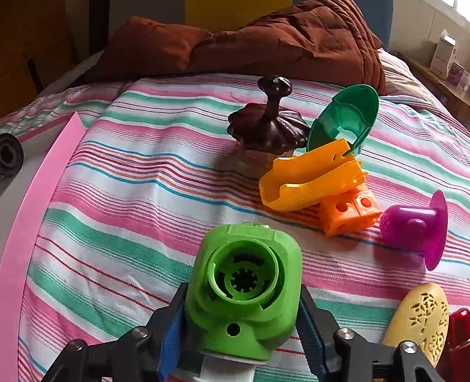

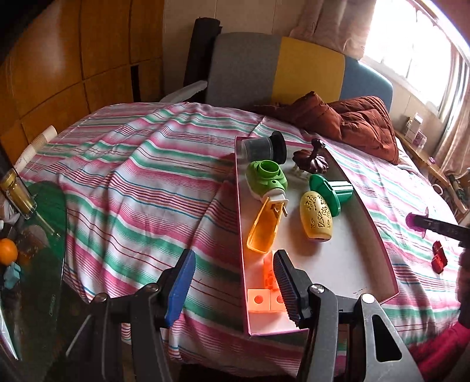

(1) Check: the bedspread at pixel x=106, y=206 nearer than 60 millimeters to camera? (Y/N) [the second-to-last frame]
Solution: N.
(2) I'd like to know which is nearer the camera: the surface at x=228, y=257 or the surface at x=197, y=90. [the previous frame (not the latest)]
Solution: The surface at x=228, y=257 is closest.
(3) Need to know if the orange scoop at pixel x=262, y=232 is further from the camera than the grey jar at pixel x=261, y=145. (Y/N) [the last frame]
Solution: N.
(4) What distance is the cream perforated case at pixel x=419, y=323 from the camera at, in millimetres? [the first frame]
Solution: Somewhere near 74 millimeters.
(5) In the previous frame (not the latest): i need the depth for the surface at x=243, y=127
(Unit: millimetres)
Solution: Somewhere near 167 millimeters.
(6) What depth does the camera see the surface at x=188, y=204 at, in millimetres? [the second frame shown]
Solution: The camera is 238 millimeters from the surface at x=188, y=204.
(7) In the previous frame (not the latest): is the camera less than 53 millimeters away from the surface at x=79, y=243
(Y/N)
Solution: N.
